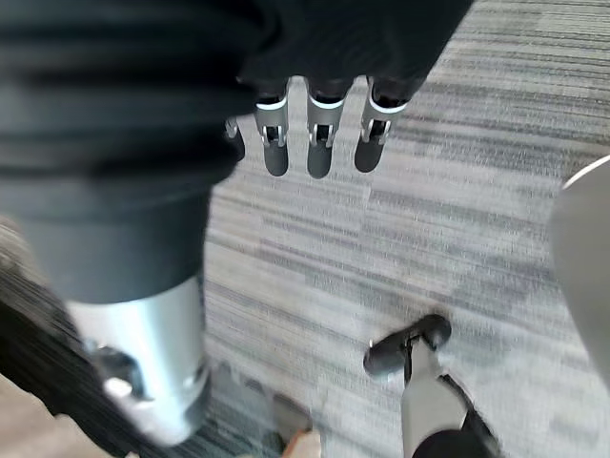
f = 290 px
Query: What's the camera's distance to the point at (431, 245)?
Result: 60.4 centimeters.
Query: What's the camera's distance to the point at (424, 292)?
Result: 62.5 centimeters.
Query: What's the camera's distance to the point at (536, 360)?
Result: 57.5 centimeters.
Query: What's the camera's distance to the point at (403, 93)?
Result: 10.2 centimeters.
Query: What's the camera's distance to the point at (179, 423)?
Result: 12.2 centimeters.
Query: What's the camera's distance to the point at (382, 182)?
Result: 61.3 centimeters.
